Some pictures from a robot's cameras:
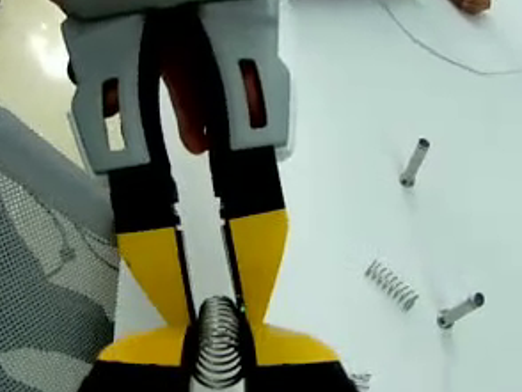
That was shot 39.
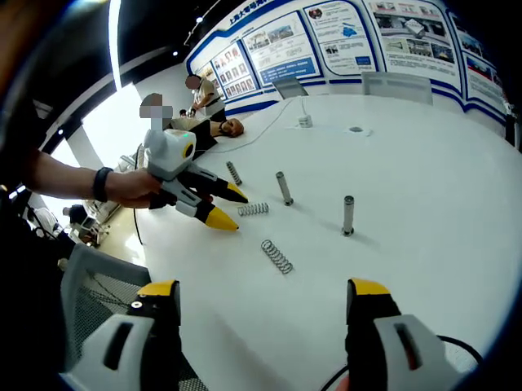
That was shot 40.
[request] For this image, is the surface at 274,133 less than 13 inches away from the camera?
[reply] No
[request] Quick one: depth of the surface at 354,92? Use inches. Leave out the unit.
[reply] 61.2
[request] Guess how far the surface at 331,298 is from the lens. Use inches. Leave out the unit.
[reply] 5.8
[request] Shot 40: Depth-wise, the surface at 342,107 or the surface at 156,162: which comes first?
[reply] surface at 156,162
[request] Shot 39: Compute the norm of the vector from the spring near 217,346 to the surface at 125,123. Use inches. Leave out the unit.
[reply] 3.2
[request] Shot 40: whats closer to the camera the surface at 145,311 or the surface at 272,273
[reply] surface at 145,311
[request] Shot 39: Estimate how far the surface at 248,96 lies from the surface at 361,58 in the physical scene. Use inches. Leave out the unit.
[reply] 14.9
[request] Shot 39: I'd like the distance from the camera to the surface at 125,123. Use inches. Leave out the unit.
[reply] 4.7
